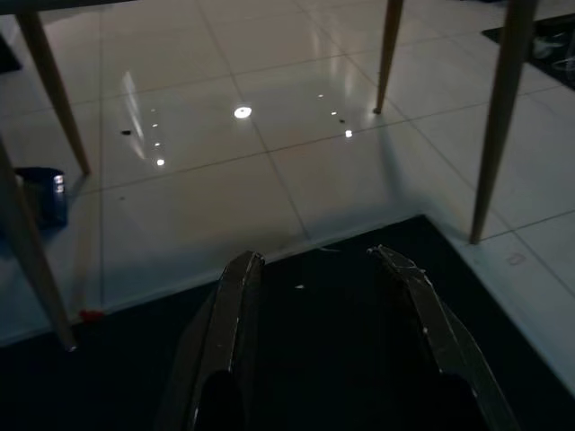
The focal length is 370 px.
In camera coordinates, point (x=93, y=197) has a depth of 105.7 cm.
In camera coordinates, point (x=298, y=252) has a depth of 93.9 cm.
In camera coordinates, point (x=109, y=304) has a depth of 85.4 cm.
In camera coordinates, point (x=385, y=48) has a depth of 108.9 cm.
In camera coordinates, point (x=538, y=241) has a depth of 97.1 cm.
